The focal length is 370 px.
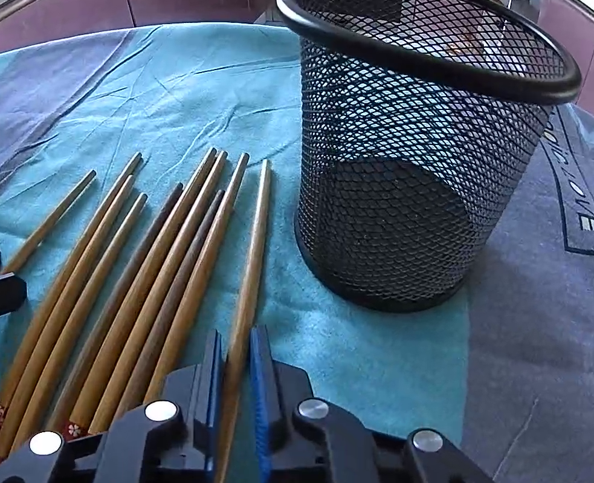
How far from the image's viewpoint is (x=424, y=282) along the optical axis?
4.89 inches

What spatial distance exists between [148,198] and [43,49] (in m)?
0.28

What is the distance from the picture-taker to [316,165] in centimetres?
11.5

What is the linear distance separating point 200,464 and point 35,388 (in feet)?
0.29

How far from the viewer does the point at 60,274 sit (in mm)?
135

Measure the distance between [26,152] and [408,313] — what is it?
0.24 metres

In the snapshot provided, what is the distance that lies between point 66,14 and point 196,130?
0.83 metres

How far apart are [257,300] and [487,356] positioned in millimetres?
92

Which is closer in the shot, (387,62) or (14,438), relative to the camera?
(387,62)

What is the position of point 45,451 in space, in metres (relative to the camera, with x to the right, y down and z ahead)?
(-0.049, 0.043, 0.053)

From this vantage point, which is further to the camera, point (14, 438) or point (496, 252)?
point (496, 252)

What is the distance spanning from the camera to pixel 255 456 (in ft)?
0.34

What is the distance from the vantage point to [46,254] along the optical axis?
14.6 centimetres

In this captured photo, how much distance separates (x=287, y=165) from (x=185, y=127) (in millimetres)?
69

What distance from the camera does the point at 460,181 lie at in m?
0.09

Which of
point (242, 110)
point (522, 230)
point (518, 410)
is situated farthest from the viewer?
point (242, 110)

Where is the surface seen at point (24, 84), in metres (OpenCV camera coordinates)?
(-0.244, -0.151, 0.252)

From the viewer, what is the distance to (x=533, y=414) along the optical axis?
4.28 inches

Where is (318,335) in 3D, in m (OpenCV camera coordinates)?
(0.008, 0.033, 0.129)

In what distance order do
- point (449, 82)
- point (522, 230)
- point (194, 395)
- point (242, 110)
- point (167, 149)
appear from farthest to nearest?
1. point (242, 110)
2. point (167, 149)
3. point (522, 230)
4. point (194, 395)
5. point (449, 82)

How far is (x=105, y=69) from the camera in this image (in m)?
0.25

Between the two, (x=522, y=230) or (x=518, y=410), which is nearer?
(x=518, y=410)

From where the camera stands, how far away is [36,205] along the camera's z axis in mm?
164
